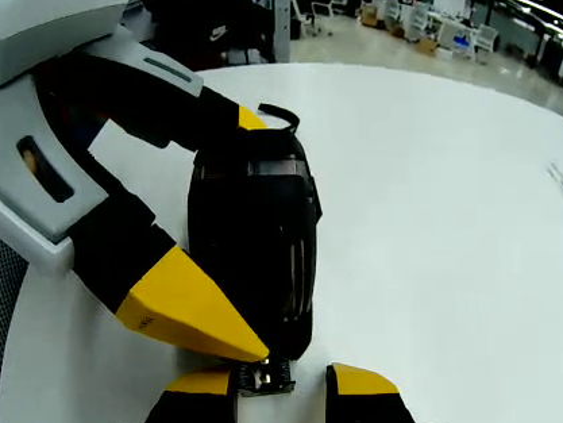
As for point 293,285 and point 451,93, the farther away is point 451,93.
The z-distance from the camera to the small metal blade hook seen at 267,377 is 10.7 cm.
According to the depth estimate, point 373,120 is 27.6 cm from the camera.
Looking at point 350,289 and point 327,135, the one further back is point 327,135.
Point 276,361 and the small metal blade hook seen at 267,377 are 0.8 cm apart.
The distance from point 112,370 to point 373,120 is 30.4 cm.
